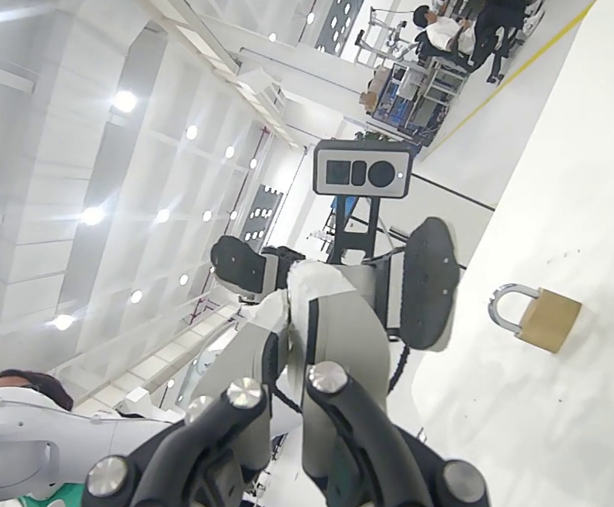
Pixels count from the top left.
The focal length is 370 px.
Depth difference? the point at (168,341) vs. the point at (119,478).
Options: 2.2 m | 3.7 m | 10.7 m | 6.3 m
6.3 m
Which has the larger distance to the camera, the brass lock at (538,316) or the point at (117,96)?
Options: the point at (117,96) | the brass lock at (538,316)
the point at (117,96)
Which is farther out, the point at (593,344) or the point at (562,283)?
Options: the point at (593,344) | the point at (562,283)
the point at (562,283)
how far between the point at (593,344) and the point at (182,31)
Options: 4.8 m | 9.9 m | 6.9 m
4.8 m
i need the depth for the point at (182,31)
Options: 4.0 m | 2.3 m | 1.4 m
4.0 m
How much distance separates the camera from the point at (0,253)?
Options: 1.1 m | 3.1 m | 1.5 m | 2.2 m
3.1 m
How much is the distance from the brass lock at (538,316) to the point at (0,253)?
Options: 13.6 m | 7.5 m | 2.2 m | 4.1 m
4.1 m
